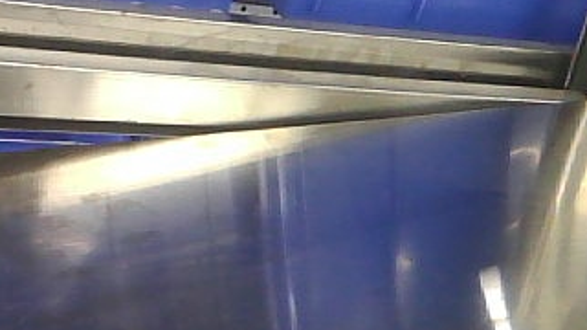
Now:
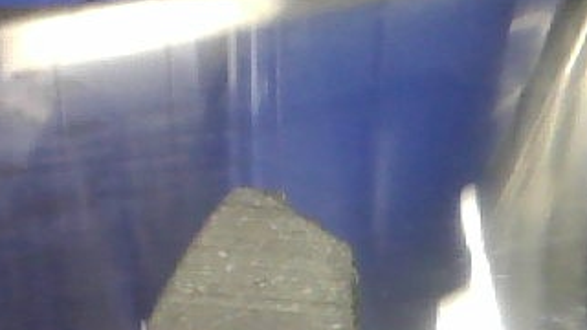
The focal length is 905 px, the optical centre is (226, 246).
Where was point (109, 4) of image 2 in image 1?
[157, 141]
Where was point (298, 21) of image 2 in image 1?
[318, 148]
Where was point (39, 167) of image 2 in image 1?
[107, 269]
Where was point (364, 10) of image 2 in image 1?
[375, 135]
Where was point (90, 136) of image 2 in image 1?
[148, 244]
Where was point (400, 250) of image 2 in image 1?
[418, 323]
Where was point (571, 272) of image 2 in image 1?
out of view
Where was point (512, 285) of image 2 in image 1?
out of view
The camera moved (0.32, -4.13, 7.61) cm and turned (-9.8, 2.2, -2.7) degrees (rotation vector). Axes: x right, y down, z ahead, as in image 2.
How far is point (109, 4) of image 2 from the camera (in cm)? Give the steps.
Match in image 1: (157, 141)
Lens distortion: small
Corrected for the turn = (157, 141) rotated by (9.8, -2.2, 2.7) degrees = (128, -25)
Disparity in y = -25 - 4 = -29 px
Pixels from centre = -25 - 246 = -271 px
Depth = (focal length * move down - pixels from centre * move ahead) / disparity = (905 * (-4.13) - (-271) * 7.61) / (-29) = (-3737.65 - (-2062.31)) / (-29) = -1675.34 / (-29) = 57.8 cm
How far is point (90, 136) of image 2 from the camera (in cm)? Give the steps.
Match in image 1: (148, 244)
Lens distortion: small
Corrected for the turn = (148, 244) rotated by (9.8, -2.2, 2.7) degrees = (115, 83)
Disparity in y = 83 - 136 = -53 px
Pixels from centre = 83 - 246 = -163 px
Depth = (focal length * move down - pixels from centre * move ahead) / disparity = (905 * (-4.13) - (-163) * 7.61) / (-53) = (-3737.65 - (-1240.43)) / (-53) = -2497.22 / (-53) = 47.1 cm
